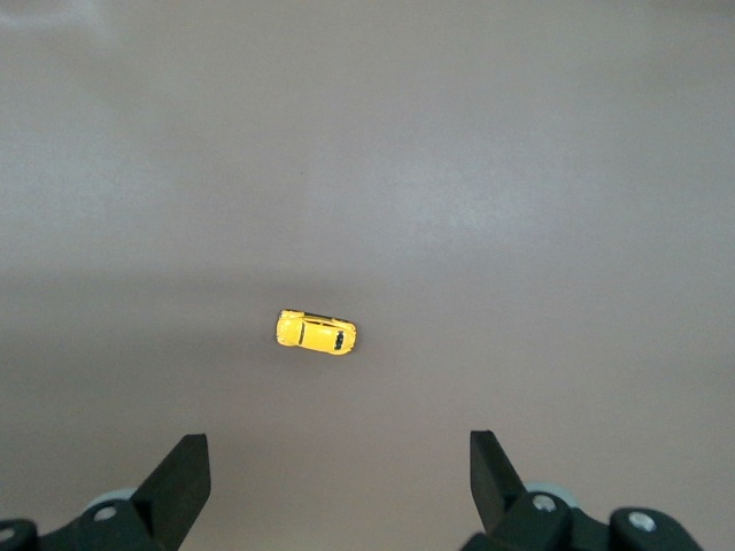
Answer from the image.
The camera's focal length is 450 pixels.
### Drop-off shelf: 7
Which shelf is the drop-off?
Shelf 7

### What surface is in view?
It's a plain, smooth, greyish surface with a slight sheen.

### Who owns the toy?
Can't tell from the photo.

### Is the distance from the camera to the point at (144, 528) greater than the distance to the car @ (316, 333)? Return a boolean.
False

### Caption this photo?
Yellow toy car between gripper fingers

